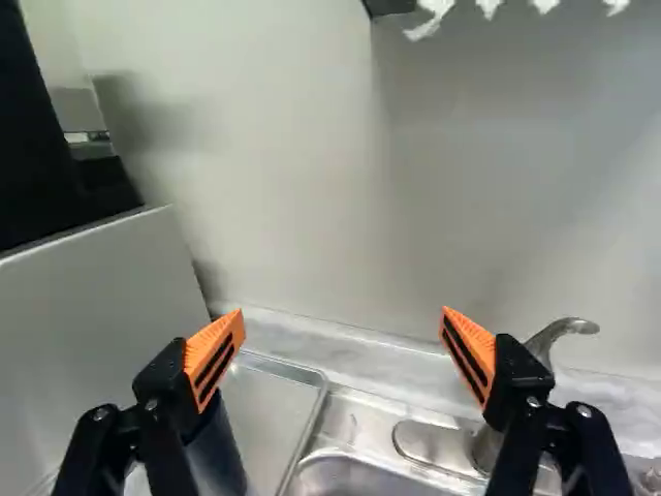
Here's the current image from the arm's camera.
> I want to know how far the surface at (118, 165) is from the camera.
About 329 mm.
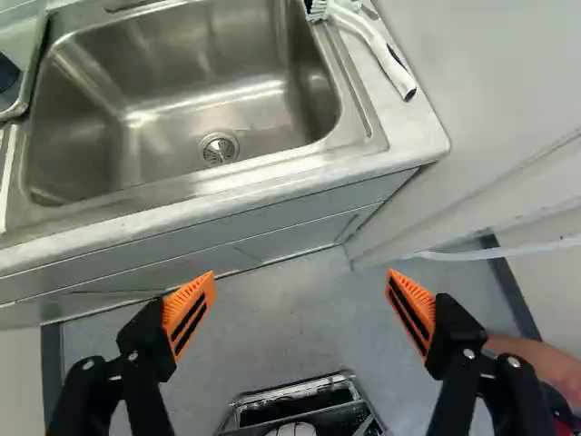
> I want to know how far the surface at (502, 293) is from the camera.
About 1109 mm.
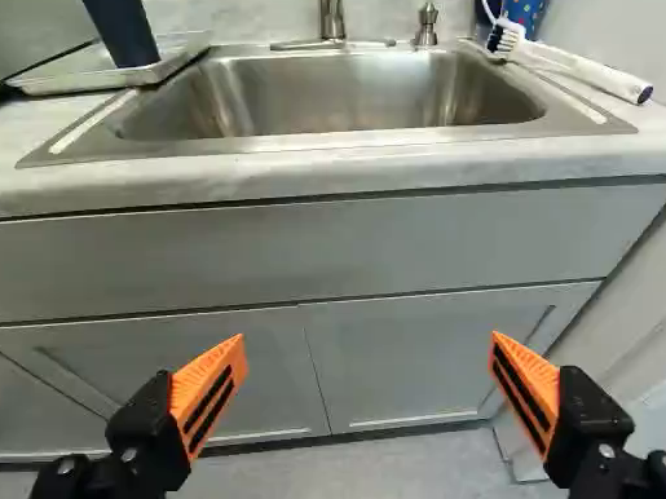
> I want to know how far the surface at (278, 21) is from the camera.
About 720 mm.
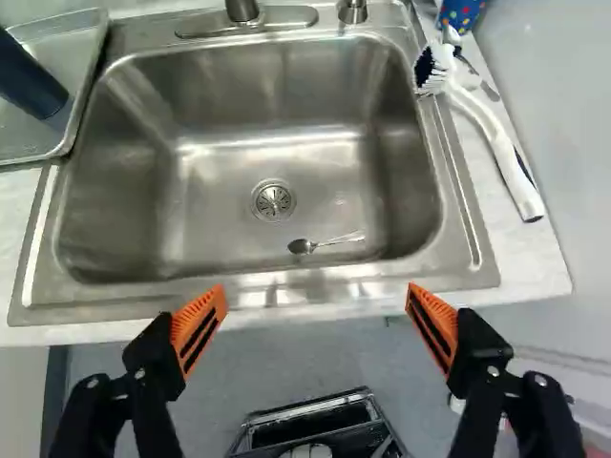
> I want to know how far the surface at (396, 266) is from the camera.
About 287 mm.
